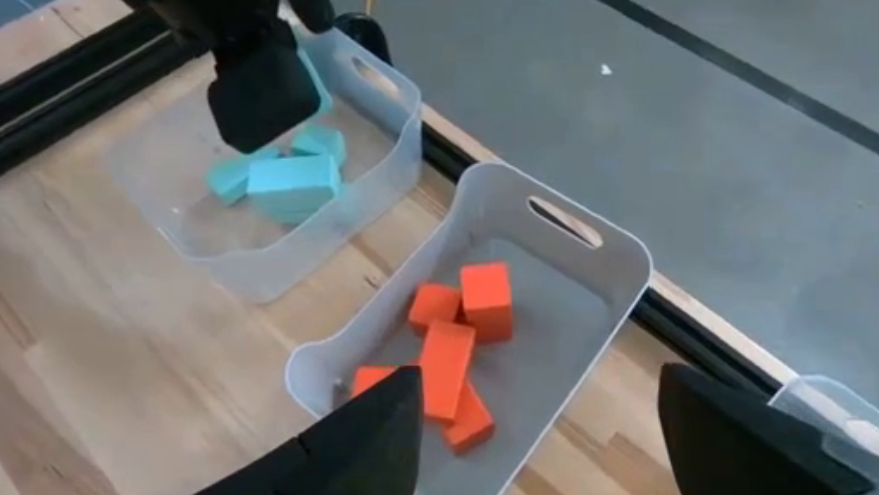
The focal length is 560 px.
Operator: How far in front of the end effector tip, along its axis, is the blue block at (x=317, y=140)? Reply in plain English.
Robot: The approach-axis offset between the TCP and the blue block at (x=317, y=140) is 36.0 cm.
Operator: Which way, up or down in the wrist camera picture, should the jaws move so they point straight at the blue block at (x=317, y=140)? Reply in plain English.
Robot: In the wrist camera image, pointing straight at the blue block at (x=317, y=140) requires the gripper to move up.
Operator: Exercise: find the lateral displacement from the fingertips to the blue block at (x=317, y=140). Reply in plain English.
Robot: Relative to the jaws, the side-to-side position of the blue block at (x=317, y=140) is 15.2 cm to the left.
